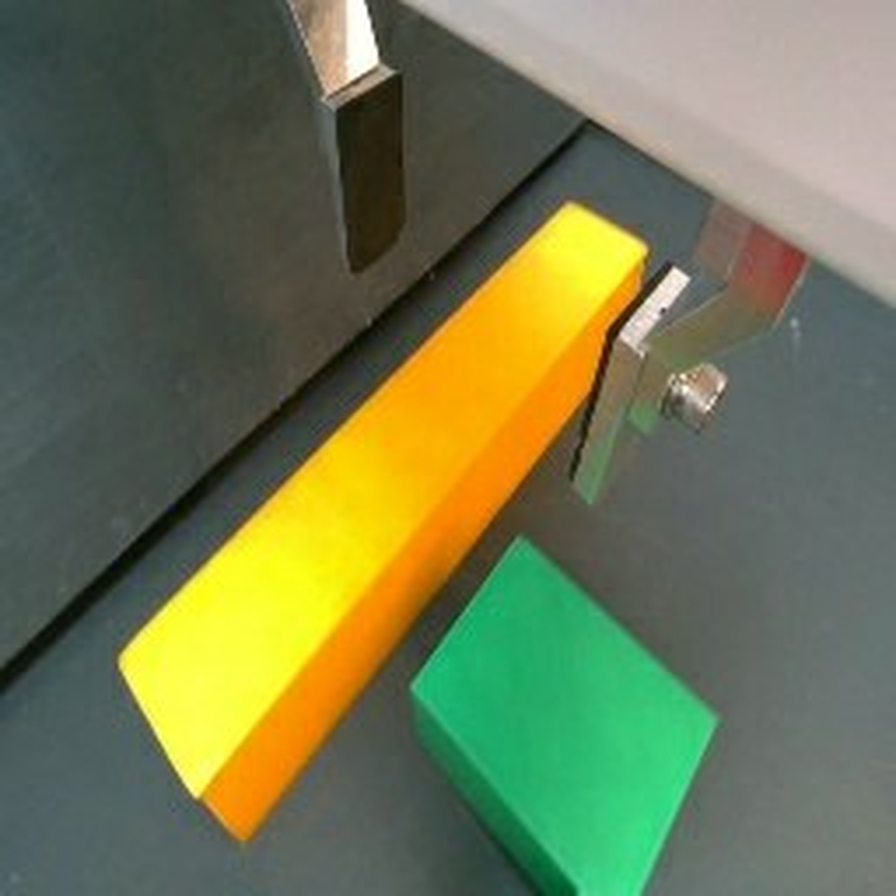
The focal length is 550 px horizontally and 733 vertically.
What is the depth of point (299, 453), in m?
0.212
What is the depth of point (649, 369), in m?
0.111
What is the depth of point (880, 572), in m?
0.180
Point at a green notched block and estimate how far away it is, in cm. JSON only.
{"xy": [565, 736], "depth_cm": 12.9}
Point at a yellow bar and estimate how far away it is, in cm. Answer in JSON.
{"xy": [267, 649], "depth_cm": 13.5}
